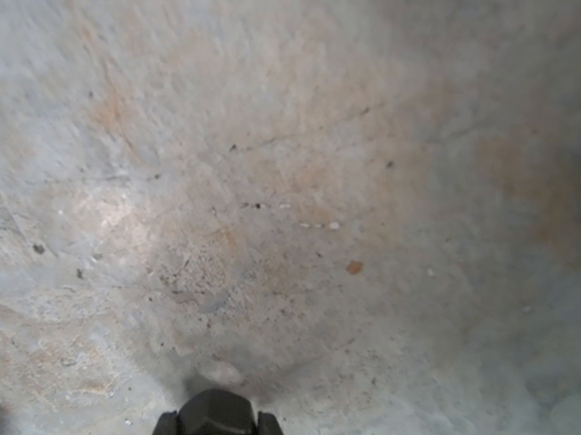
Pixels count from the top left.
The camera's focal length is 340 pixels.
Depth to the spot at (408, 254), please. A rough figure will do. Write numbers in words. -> Nine centimetres.
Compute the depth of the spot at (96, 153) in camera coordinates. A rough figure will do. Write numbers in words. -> Seven centimetres.
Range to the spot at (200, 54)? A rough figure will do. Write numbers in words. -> Seven centimetres.
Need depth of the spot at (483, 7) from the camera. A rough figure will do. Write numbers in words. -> Eight centimetres.
